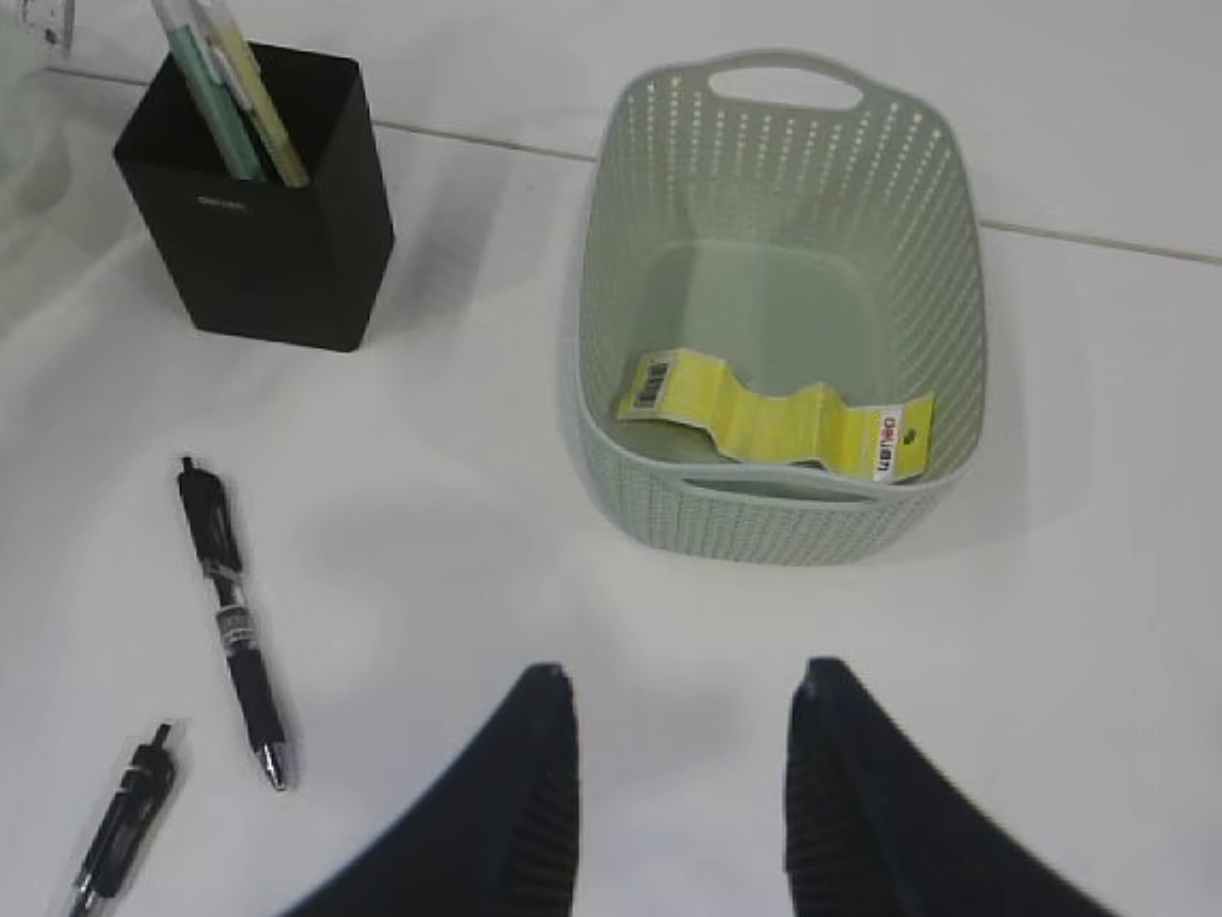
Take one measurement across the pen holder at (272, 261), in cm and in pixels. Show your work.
Real size ≈ 9.5 cm
Edge pixels: (147, 225), (380, 181)
Size in the image = sqrt((380 - 147)^2 + (225 - 181)^2) = 237 px
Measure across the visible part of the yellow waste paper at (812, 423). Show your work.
Real size ≈ 13.1 cm
Edge pixels: (631, 389), (928, 446)
Size in the image = sqrt((928 - 631)^2 + (446 - 389)^2) = 302 px
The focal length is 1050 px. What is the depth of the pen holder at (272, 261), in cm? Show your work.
Depth = focal length * real size / size in the image = 1050 * 9.5 / 237 = 42.1 cm
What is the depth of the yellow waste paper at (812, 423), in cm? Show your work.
Depth = focal length * real size / size in the image = 1050 * 13.1 / 302 = 45.5 cm
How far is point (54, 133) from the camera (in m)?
0.530
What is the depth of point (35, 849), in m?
0.359
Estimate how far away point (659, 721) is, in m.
0.399
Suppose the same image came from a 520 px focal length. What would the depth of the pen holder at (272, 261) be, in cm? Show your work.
Depth = focal length * real size / size in the image = 520 * 9.5 / 237 = 20.8 cm
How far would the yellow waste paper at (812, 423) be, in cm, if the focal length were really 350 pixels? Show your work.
Depth = focal length * real size / size in the image = 350 * 13.1 / 302 = 15.2 cm
